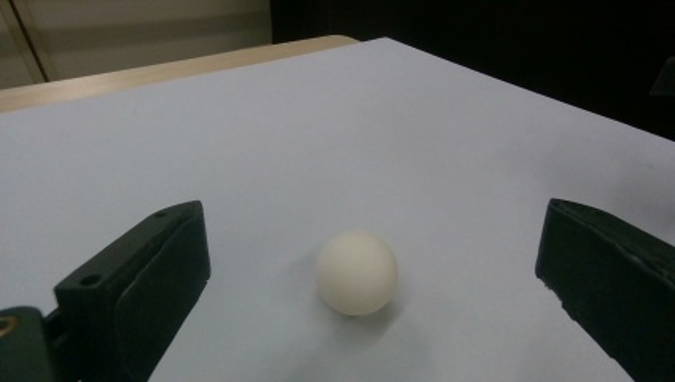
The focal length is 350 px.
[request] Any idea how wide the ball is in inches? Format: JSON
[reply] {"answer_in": 1.5}
